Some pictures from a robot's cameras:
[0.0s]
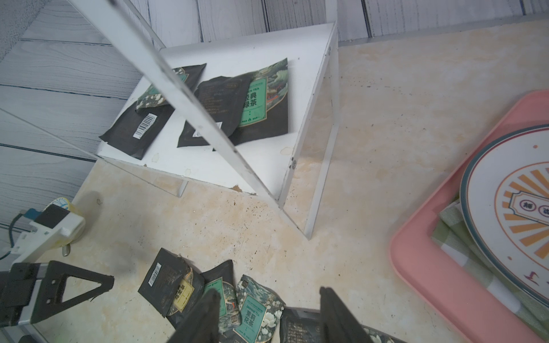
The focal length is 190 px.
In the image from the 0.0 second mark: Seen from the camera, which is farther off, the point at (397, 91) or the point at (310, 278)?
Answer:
It would be the point at (397, 91).
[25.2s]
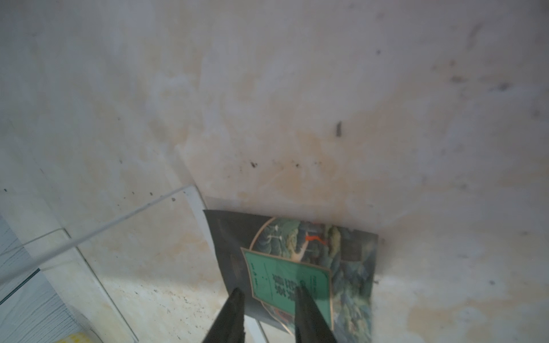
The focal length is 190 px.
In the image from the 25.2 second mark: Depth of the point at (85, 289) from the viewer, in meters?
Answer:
It's about 0.372 m away.
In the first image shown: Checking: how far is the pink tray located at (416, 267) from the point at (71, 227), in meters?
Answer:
My estimate is 0.472 m.
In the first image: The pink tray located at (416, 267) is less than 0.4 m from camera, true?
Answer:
Yep.
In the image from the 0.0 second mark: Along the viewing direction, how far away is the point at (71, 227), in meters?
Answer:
Maybe 0.282 m.
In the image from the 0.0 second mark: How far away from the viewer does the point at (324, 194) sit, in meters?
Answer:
About 0.304 m.
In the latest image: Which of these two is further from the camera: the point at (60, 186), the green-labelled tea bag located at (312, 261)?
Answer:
I think the point at (60, 186).
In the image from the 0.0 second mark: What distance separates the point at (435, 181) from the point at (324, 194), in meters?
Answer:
Around 0.146 m.
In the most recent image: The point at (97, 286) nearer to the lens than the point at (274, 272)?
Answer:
Nope.
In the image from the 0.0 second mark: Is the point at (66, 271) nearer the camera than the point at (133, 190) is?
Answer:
Yep.
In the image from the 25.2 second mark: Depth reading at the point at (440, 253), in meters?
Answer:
0.070 m or so.
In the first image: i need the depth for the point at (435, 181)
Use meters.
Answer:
Roughly 0.259 m.
